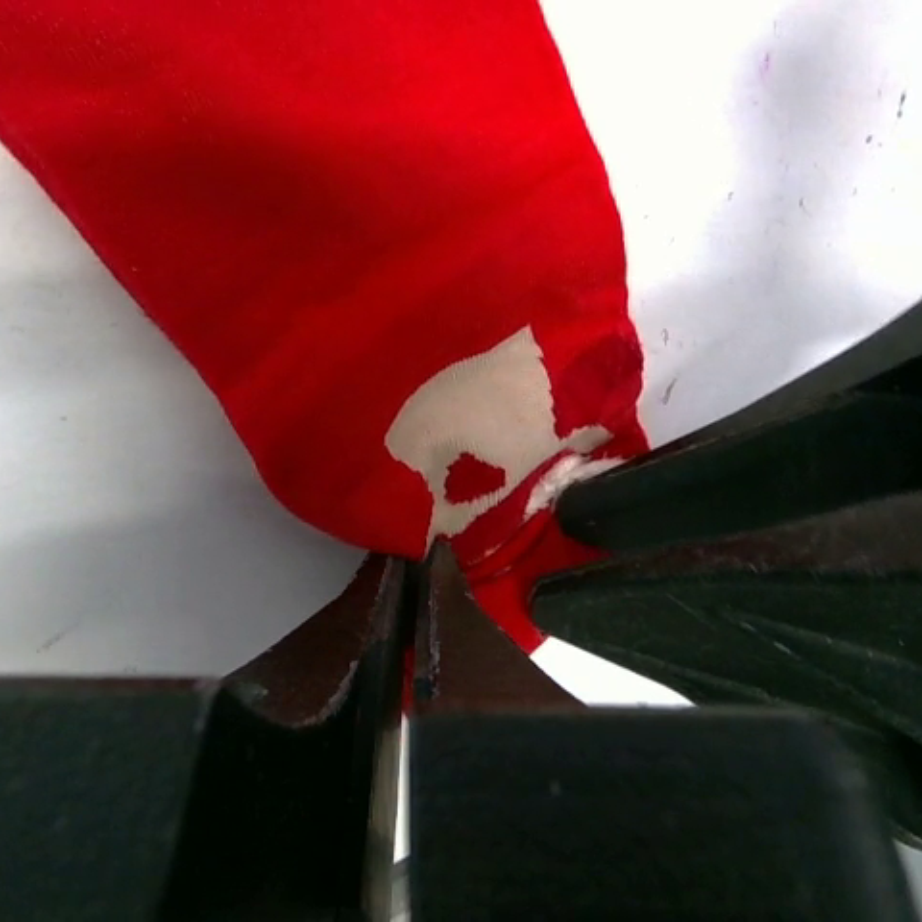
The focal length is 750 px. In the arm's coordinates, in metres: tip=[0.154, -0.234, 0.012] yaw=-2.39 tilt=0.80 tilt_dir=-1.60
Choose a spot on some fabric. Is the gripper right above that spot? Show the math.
Fabric: at (350, 200)
Going straight down, the gripper lands at: (395, 539)
Offset right in the picture: about -0.014 m
Offset up in the picture: about 0.066 m
Picture right, in the arm's axes = (cos(yaw), sin(yaw)) = (cos(-2.39), sin(-2.39)) = (-0.731, -0.683)
Picture up, in the arm's axes = (-sin(yaw), cos(yaw)) = (0.683, -0.731)
Move = offset right * picture right + offset up * picture up = -0.014 * (-0.731, -0.683) + 0.066 * (0.683, -0.731) = (0.055, -0.039) m
Goal = tip + move = (0.154, -0.234) + (0.055, -0.039) = (0.209, -0.273) m
Length of the move = sqrt(0.055^2 + (-0.039)^2) = 0.067 m
Lined up (within 0.02 m)? 0.067 >= 0.02, so no
